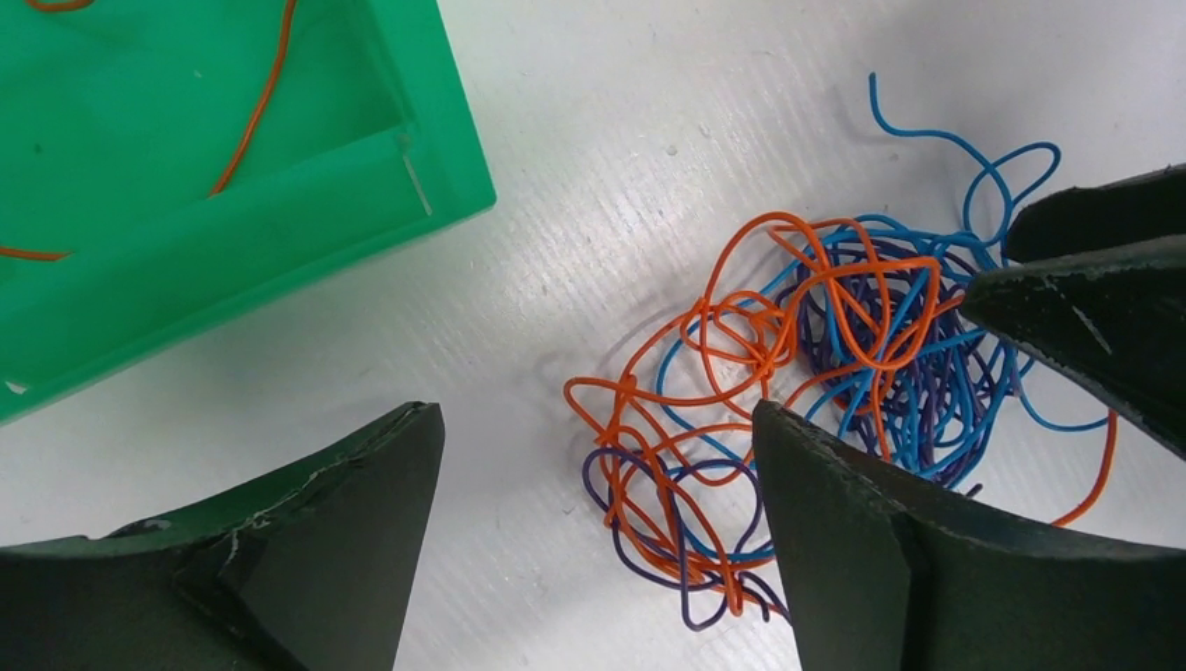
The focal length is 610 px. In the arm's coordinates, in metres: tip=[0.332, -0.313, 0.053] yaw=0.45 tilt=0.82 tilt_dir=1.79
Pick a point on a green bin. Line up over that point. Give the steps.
Green bin: at (133, 76)
Going straight down, the gripper lands at: (573, 396)
Offset right in the picture ≈ -0.107 m
Offset up in the picture ≈ 0.083 m
Picture right, in the arm's axes = (cos(yaw), sin(yaw)) = (cos(0.45), sin(0.45)) = (0.900, 0.435)
Picture up, in the arm's axes = (-sin(yaw), cos(yaw)) = (-0.435, 0.900)
Move = offset right × picture right + offset up × picture up = -0.107 × (0.900, 0.435) + 0.083 × (-0.435, 0.900) = (-0.132, 0.028) m
New position = tip + move = (0.332, -0.313) + (-0.132, 0.028) = (0.200, -0.285) m
Distance to move = √((-0.132)² + 0.028²) = 0.135 m
Lined up already (within 0.02 m)? 0.135 ≥ 0.02, so no
